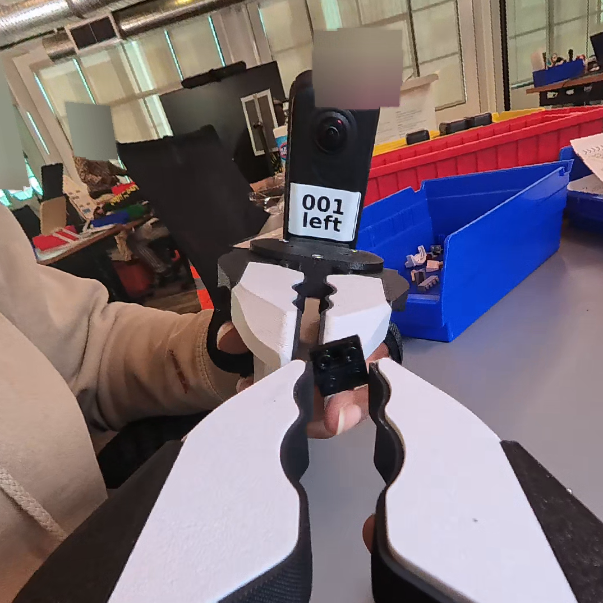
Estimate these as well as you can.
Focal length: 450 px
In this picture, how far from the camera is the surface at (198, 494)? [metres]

0.079 metres

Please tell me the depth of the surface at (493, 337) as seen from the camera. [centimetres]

40.8 centimetres

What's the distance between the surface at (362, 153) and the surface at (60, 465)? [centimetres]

24.6 centimetres

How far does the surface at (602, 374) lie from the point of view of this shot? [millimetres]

310 millimetres

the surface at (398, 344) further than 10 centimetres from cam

yes

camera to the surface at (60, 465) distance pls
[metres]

0.269 metres

